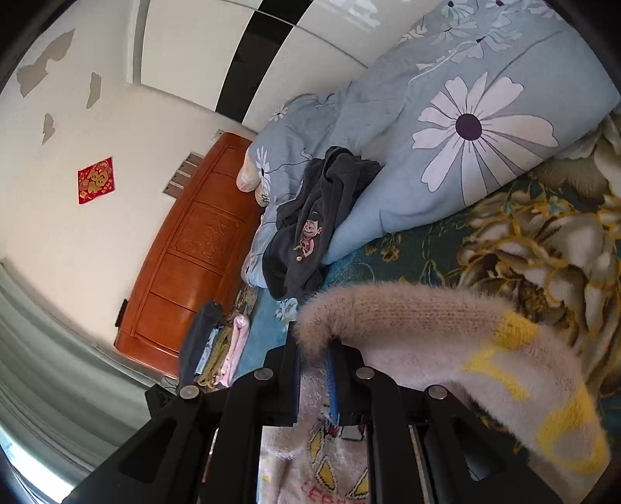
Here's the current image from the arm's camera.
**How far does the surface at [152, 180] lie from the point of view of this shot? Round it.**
54 inches.

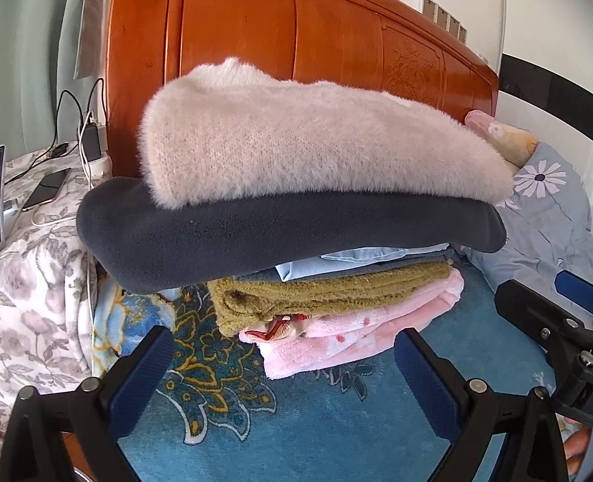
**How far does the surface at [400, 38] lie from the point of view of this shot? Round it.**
24 inches.

